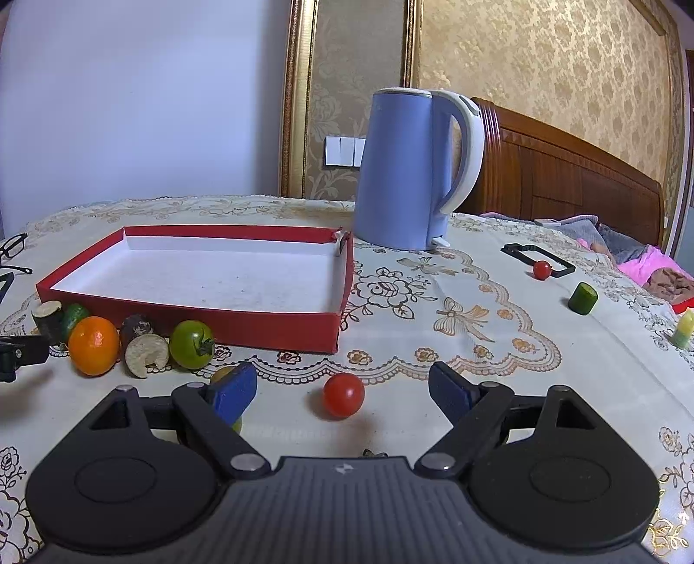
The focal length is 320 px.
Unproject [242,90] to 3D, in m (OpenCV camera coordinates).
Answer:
(-0.307, -0.614, 0.837)

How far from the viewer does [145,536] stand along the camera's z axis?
0.03 m

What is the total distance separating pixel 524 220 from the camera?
1.05m

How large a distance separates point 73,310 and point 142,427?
0.23m

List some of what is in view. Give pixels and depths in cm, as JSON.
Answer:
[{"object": "blue kettle", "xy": [412, 169], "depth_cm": 40.6}]

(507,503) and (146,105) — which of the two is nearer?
(507,503)

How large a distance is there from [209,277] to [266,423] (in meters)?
0.20

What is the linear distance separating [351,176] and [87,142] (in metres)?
0.92

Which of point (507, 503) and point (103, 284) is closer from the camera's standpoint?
point (507, 503)

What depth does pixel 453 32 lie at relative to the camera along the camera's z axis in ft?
2.71

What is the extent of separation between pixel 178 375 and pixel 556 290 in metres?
0.44

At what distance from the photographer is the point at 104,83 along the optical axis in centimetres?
68.6

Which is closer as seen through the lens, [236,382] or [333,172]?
[236,382]

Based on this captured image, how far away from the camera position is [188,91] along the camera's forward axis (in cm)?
79.4

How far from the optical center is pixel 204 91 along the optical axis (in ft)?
2.65

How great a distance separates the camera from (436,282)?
1.176ft

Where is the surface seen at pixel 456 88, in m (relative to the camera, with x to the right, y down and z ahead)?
(0.398, -0.698, 0.925)

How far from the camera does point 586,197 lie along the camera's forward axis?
1117 mm
